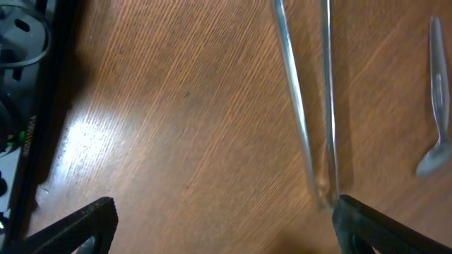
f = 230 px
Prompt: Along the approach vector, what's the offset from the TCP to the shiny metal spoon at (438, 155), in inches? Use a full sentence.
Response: Counting only the direction the gripper points, the shiny metal spoon at (438, 155) is ahead of the jaw tips by 3.7 in.

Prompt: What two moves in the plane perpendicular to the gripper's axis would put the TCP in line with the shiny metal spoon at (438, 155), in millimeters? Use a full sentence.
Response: The alignment correction needed for the shiny metal spoon at (438, 155) in gripper coordinates is 183 mm right and 35 mm down.

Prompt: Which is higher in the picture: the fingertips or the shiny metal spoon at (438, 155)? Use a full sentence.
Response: In the picture, the shiny metal spoon at (438, 155) appears higher than the fingertips.

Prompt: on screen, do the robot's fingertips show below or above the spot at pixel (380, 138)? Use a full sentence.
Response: The robot's fingertips appear below the spot at pixel (380, 138) in the shot.

